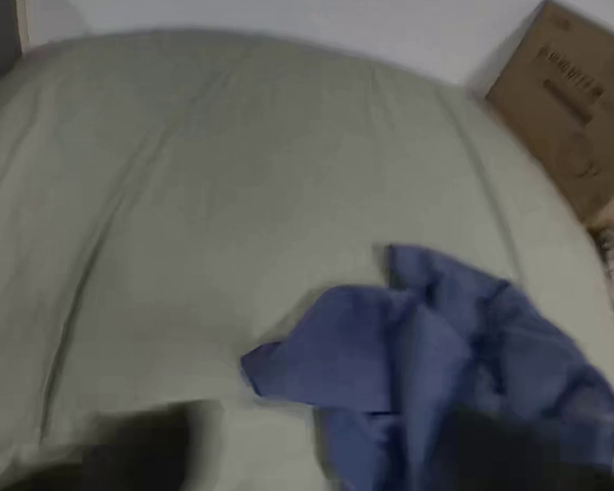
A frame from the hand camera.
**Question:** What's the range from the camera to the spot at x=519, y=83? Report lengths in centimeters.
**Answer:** around 74.4 centimeters

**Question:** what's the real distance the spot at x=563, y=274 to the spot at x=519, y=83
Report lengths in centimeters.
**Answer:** around 73.3 centimeters

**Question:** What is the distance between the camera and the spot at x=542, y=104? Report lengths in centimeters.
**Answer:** around 66.5 centimeters

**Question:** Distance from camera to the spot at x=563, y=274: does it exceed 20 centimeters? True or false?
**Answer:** true

